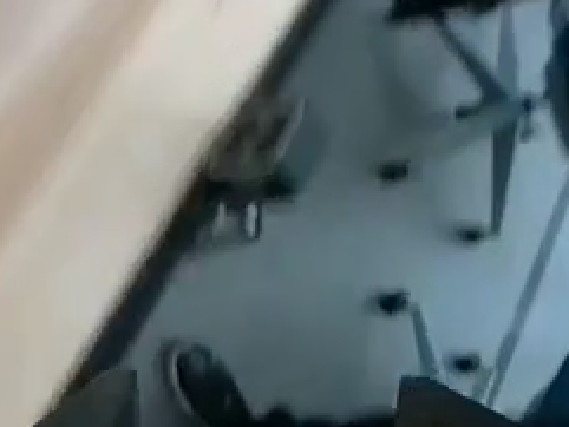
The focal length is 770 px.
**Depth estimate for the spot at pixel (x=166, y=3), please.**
39.0 cm.

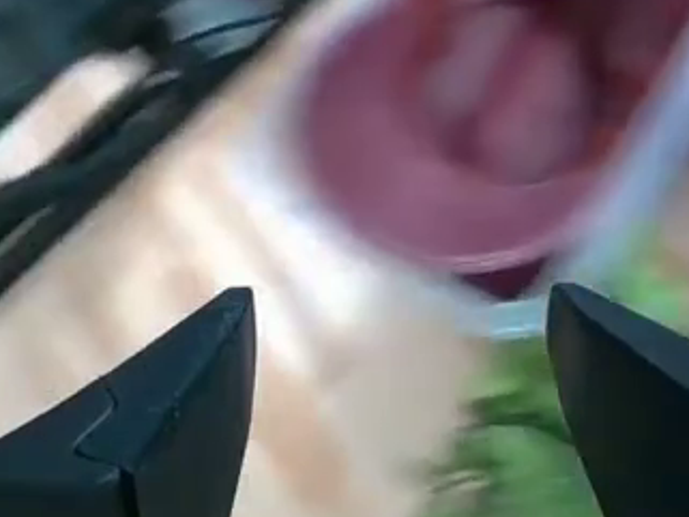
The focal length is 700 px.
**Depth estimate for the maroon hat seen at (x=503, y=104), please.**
35.0 cm.

